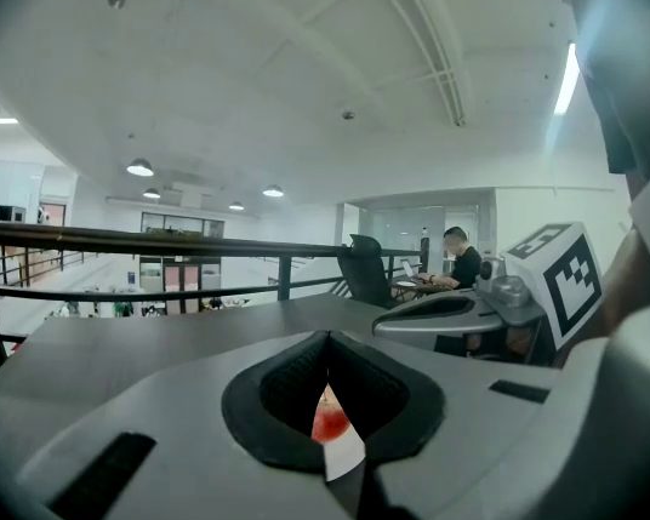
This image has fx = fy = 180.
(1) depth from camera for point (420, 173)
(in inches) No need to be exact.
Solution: 122 inches
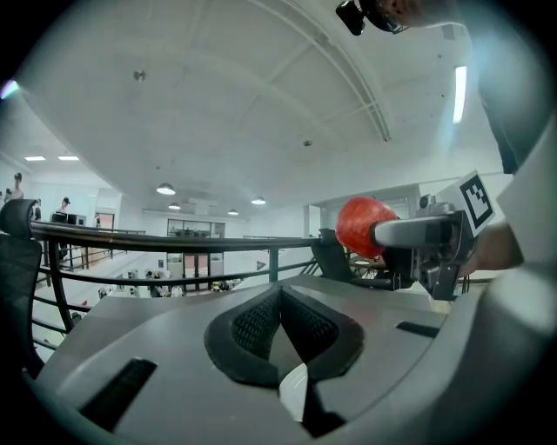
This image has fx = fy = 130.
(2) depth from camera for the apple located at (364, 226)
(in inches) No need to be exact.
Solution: 5 inches
